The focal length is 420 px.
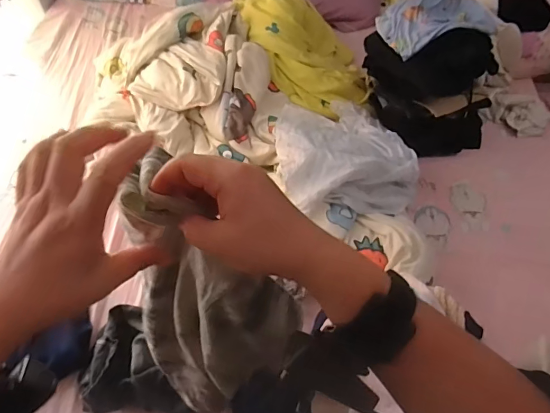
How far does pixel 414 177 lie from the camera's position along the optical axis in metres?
1.09

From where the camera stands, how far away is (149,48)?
117.4cm

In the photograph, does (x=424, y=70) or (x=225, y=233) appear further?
(x=424, y=70)

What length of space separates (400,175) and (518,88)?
2.454ft

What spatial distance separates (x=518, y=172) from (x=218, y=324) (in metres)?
1.09

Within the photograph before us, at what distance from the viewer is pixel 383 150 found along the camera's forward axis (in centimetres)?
103.6

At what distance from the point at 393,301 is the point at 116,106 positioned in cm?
109.8

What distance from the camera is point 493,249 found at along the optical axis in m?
1.02

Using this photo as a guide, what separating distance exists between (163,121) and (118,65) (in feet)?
1.01

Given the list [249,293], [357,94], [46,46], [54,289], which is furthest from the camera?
[46,46]

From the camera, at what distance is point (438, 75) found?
3.655 feet

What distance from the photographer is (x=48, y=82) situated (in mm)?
1367

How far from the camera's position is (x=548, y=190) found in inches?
43.20

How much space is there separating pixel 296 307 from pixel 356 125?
809 mm

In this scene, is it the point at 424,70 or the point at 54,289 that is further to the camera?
the point at 424,70

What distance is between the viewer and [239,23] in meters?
1.26

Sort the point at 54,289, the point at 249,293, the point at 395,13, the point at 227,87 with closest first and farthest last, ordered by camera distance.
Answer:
the point at 54,289, the point at 249,293, the point at 395,13, the point at 227,87

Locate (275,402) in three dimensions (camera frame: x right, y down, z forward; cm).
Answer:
(0.0, 33.4, 70.9)

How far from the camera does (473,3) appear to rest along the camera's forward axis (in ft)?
3.47

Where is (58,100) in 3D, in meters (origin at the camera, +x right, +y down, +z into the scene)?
(-0.697, -0.341, 1.343)

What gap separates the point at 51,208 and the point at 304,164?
0.74 metres

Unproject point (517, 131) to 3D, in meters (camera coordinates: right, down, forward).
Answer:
(0.747, -0.232, 1.288)

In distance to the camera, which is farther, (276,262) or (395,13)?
(395,13)
